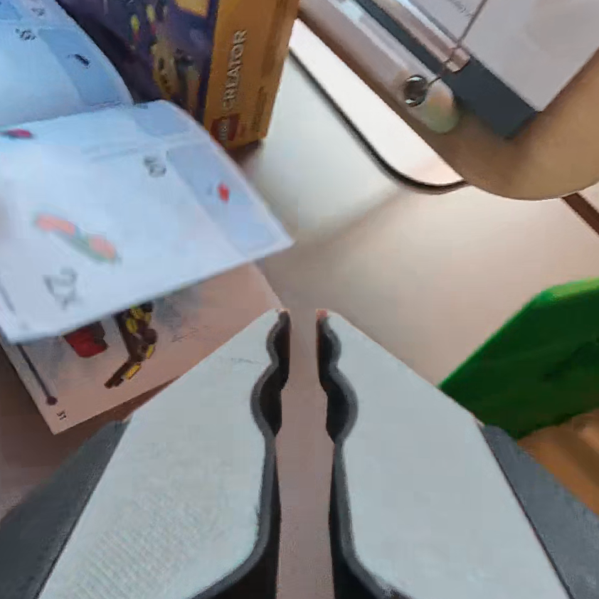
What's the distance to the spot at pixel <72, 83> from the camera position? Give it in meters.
0.278 meters
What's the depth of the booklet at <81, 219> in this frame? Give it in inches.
8.8 inches
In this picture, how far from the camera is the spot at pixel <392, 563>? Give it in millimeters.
68 millimeters
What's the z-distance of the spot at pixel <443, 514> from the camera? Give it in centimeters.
7.6 centimeters
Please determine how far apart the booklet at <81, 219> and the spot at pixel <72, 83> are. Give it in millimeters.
89 millimeters
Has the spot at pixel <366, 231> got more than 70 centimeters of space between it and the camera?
no
